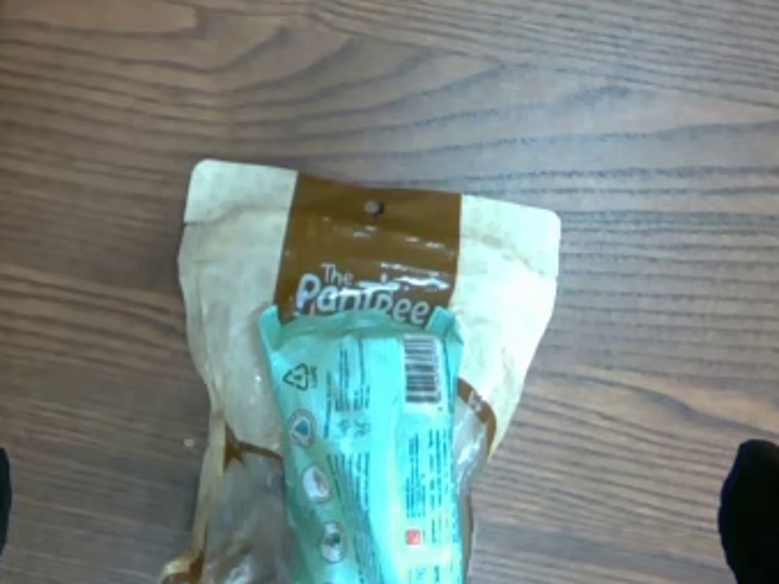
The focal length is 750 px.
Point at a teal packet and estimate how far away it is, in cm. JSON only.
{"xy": [361, 366], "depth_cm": 26.6}
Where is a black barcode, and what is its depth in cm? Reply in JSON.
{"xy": [423, 346], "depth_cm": 27.5}
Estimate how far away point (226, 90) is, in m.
0.318
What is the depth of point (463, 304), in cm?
29.6
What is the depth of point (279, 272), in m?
0.289
